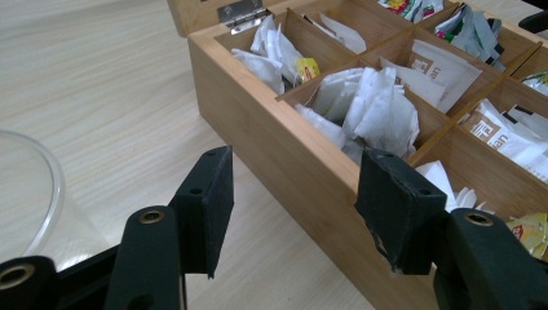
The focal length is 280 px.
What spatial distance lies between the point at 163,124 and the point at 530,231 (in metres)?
0.248

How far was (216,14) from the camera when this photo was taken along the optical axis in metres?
0.191

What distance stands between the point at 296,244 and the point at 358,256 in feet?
0.150

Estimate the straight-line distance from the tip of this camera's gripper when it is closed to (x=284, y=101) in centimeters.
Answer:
5.5

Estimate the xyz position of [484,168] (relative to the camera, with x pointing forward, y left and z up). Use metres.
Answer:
(0.155, -0.117, -0.007)

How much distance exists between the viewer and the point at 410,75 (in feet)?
0.640

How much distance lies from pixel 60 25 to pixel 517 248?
40.6 centimetres

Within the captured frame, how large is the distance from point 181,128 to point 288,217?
0.115 metres

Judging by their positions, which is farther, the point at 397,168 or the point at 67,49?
the point at 67,49

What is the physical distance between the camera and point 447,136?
0.162 m

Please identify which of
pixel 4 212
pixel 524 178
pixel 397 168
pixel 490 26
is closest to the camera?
pixel 397 168

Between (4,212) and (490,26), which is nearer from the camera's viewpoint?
(4,212)

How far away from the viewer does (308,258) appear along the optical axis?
0.592ft

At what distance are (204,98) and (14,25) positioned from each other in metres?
0.252

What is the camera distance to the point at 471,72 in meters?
0.193

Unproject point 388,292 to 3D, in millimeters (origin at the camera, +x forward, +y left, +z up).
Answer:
(147, -60, -72)

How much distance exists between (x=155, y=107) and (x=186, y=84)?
38 mm

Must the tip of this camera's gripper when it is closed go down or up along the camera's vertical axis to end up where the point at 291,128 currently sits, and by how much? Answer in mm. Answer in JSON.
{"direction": "up", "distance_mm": 21}

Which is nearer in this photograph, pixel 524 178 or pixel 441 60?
pixel 524 178

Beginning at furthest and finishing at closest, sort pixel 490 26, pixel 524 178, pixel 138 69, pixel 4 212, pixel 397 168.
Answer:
pixel 138 69, pixel 490 26, pixel 4 212, pixel 524 178, pixel 397 168

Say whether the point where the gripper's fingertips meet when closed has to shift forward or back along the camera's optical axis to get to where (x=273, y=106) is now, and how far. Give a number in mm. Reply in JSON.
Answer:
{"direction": "forward", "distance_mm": 38}

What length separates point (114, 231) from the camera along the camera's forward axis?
17.8 centimetres

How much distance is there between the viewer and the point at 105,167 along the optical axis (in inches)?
8.06

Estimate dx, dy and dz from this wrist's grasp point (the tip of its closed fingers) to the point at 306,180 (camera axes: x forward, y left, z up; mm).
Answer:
(40, -8, -6)

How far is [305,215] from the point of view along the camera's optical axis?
17.7 cm

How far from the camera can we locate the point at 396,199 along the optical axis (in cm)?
7.7

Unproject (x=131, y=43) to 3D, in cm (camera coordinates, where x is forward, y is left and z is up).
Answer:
(29.3, 15.0, 11.8)
